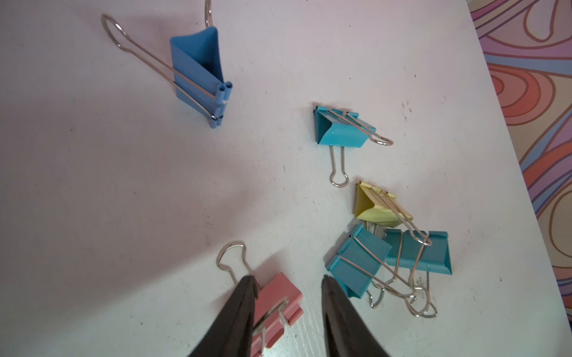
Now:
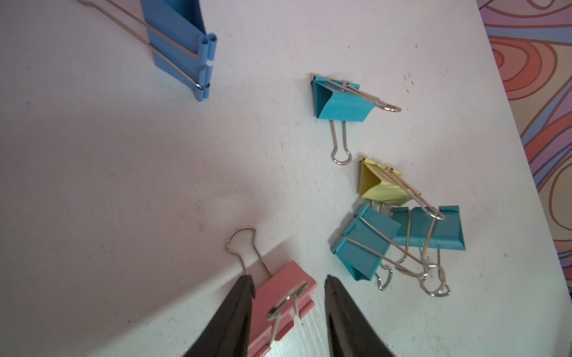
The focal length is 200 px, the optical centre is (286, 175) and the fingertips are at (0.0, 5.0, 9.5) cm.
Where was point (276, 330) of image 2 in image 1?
[267, 337]
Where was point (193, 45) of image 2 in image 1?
[212, 89]
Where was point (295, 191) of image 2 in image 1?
[294, 210]
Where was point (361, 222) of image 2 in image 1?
[355, 242]
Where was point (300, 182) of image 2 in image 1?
[299, 202]
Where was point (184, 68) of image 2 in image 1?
[202, 103]
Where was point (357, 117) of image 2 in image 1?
[355, 144]
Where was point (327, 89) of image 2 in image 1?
[327, 120]
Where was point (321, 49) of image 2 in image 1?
[324, 80]
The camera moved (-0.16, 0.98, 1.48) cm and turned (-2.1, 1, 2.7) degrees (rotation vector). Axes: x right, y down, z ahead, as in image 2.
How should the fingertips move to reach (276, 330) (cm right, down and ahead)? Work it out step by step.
Same point in image 1: (267, 337)
Lens distortion: small
Corrected for the turn = (267, 337) rotated by (2.1, -1, -2.7) degrees = (271, 326)
Shift in x = 271 - 276 = -5 px, too small to triangulate
Estimated depth: about 10.6 cm
Right of the camera: about -0.6 cm
Down from the camera: about 7.7 cm
Offset = (right, down, depth) - fingertips = (-0.6, 7.7, 10.6) - (0.0, 5.0, 9.5) = (-0.6, 2.7, 1.1) cm
Between the fingers? no
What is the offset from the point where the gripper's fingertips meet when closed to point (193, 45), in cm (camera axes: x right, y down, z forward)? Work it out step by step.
Same point in image 1: (212, 89)
Lens distortion: small
Corrected for the turn = (212, 89) rotated by (2.1, -1, -2.7) degrees = (202, 83)
Shift in y = 83 - 45 = 38 px
Pixels from centre = 83 - 175 = -92 px
Depth = (focal length * move down - pixels from centre * move ahead) / shift = (200 * 0.98 - (-92) * 1.48) / 38 = (196 - (-136.16)) / 38 = 332.16 / 38 = 8.7 cm
Right of the camera: about -4.1 cm
Down from the camera: about -5.3 cm
Offset = (right, down, depth) - fingertips = (-4.1, -5.3, 8.7) - (0.0, 5.0, 9.5) = (-4.1, -10.3, -0.8) cm
Between the fingers? no
